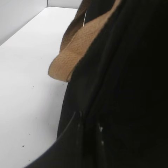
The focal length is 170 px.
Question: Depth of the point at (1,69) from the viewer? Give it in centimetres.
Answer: About 30.6 centimeters

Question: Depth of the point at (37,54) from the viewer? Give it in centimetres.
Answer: About 34.7 centimeters

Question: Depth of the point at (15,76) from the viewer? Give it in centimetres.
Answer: About 29.7 centimeters

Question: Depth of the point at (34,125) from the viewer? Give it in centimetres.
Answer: About 22.5 centimeters

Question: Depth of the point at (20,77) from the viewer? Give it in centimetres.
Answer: About 29.5 centimeters

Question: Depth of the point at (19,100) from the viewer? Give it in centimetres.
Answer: About 25.7 centimeters

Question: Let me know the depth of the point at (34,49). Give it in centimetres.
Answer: About 35.8 centimeters

